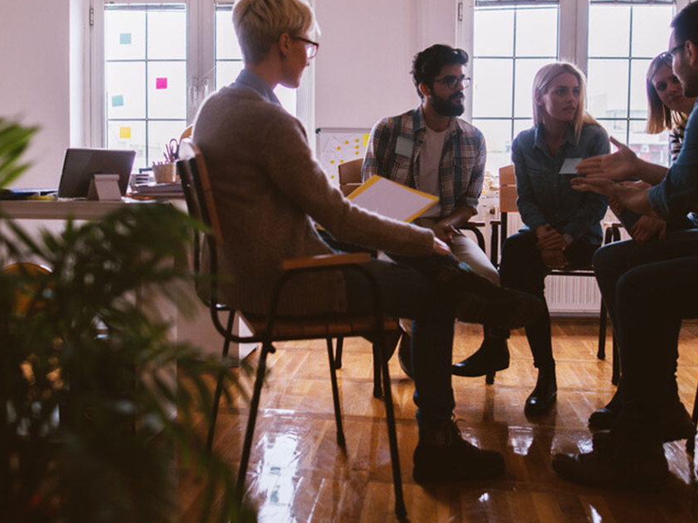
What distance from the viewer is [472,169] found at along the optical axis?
115 inches

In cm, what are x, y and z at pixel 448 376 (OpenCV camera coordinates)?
(26, 30, 193)

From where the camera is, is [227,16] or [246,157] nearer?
[246,157]

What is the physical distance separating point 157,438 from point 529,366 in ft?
5.75

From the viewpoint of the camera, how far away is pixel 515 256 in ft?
9.42

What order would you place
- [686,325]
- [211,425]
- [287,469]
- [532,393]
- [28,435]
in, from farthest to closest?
[686,325] > [532,393] > [287,469] > [211,425] > [28,435]

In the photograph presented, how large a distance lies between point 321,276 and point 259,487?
0.61m

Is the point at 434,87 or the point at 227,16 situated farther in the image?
the point at 227,16

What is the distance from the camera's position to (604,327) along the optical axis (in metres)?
3.29

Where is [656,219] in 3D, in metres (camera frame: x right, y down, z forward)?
(0.98, -0.13, 2.39)

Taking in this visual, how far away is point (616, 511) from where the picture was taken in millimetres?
1786

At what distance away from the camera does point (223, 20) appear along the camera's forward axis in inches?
191

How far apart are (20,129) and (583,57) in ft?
14.2

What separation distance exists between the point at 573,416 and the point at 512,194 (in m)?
1.41

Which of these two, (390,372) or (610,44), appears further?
(610,44)

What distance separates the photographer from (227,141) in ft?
5.52

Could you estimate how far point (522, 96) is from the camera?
188 inches

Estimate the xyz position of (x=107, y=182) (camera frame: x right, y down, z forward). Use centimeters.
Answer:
(-74, -24, 228)

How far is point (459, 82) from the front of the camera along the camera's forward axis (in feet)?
9.30

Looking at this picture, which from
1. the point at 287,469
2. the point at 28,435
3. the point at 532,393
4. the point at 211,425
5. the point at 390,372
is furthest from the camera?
the point at 390,372

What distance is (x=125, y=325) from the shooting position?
1.00 m

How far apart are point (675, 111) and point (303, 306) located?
1.75 meters

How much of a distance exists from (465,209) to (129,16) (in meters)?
3.10
